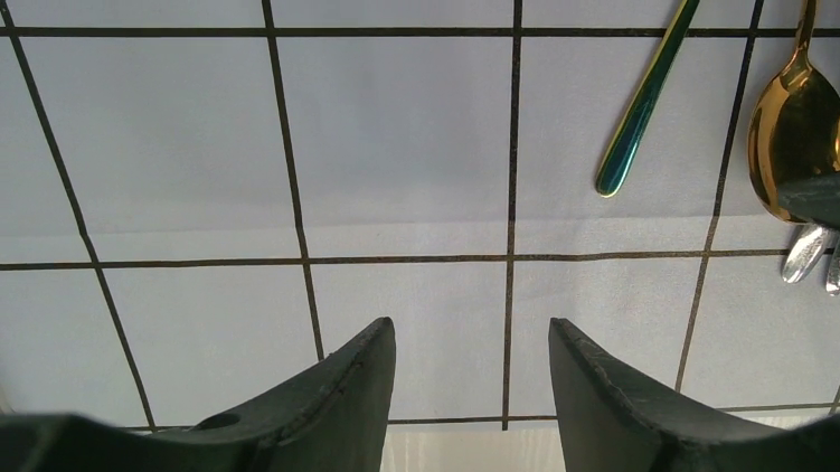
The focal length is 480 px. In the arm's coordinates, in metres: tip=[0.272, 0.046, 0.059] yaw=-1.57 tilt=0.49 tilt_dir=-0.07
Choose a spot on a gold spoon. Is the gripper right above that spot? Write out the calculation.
Gold spoon: pixel (799, 133)
Where the gripper would land: (468, 265)
Error right in the picture ≈ 0.118 m
Error up in the picture ≈ 0.052 m
Picture right, in the arm's axes = (cos(yaw), sin(yaw)) = (cos(-1.57), sin(-1.57)) = (0.001, -1.000)
Picture up, in the arm's axes = (-sin(yaw), cos(yaw)) = (1.000, 0.001)
Move = error right × picture right + error up × picture up = 0.118 × (0.001, -1.000) + 0.052 × (1.000, 0.001) = (0.052, -0.118) m
Goal = tip + move = (0.272, 0.046) + (0.052, -0.118) = (0.324, -0.072) m
Length of the move = √(0.052² + (-0.118)²) = 0.129 m
Lined up (within 0.02 m)? 0.129 ≥ 0.02, so no
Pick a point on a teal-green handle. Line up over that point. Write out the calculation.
Teal-green handle: pixel (621, 153)
Where the gripper would land: (468, 265)
Error right in the picture ≈ 0.058 m
Error up in the picture ≈ 0.045 m
Picture right, in the arm's axes = (cos(yaw), sin(yaw)) = (cos(-1.57), sin(-1.57)) = (0.001, -1.000)
Picture up, in the arm's axes = (-sin(yaw), cos(yaw)) = (1.000, 0.001)
Move = error right × picture right + error up × picture up = 0.058 × (0.001, -1.000) + 0.045 × (1.000, 0.001) = (0.045, -0.058) m
Goal = tip + move = (0.272, 0.046) + (0.045, -0.058) = (0.317, -0.012) m
Length of the move = √(0.045² + (-0.058)²) = 0.073 m
Lined up already (within 0.02 m)? 0.073 ≥ 0.02, so no
